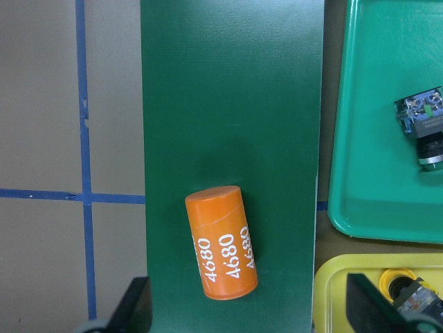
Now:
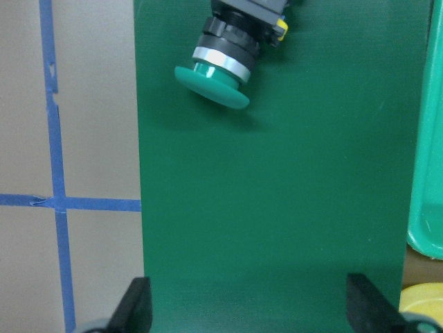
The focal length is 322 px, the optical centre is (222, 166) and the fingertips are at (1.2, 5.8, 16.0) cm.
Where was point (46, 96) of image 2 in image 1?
[79, 121]
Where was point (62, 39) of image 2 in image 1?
[93, 82]
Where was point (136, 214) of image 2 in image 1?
[142, 206]
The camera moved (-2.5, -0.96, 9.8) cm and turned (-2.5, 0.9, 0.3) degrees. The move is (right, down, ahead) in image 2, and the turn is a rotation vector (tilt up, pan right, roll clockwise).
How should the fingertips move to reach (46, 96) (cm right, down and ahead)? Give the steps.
In image 1: (79, 121)
Lens distortion: small
Corrected for the turn = (79, 121) rotated by (2.5, -0.9, -0.3) degrees = (72, 107)
Shift in x = 72 - 46 = 26 px
Pixels from centre = 72 - 222 = -150 px
Depth = (focal length · move right - pixels from centre · move ahead) / shift = (322 · (-2.5) - (-150) · 9.8) / 26 = (-805 - (-1470)) / 26 = 665 / 26 = 25.6 cm
Right of the camera = (x - centre x) · depth / focal length = (46 - 222) · 25.6 / 322 = -14.0 cm
Down from the camera = (y - centre y) · depth / focal length = (96 - 166) · 25.6 / 322 = -5.6 cm
From the fingertips = (right, down, depth) - fingertips = (-14.0, -5.6, 25.6) - (1.2, 5.8, 16.0) = (-15.2, -11.4, 9.6) cm
Would closing now pinch that exact spot? no
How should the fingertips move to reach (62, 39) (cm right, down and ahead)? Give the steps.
In image 1: (93, 82)
Lens distortion: small
Corrected for the turn = (93, 82) rotated by (2.5, -0.9, -0.3) degrees = (85, 67)
Shift in y = 67 - 39 = 28 px
Pixels from centre = 67 - 166 = -99 px
Depth = (focal length · move down - pixels from centre · move ahead) / shift = (322 · (-0.96) - (-99) · 9.8) / 28 = (-309.12 - (-970.2)) / 28 = 661.08 / 28 = 23.6 cm
Right of the camera = (x - centre x) · depth / focal length = (62 - 222) · 23.6 / 322 = -11.7 cm
Down from the camera = (y - centre y) · depth / focal length = (39 - 166) · 23.6 / 322 = -9.3 cm
From the fingertips = (right, down, depth) - fingertips = (-11.7, -9.3, 23.6) - (1.2, 5.8, 16.0) = (-12.9, -15.1, 7.6) cm
Would closing now pinch that exact spot? no
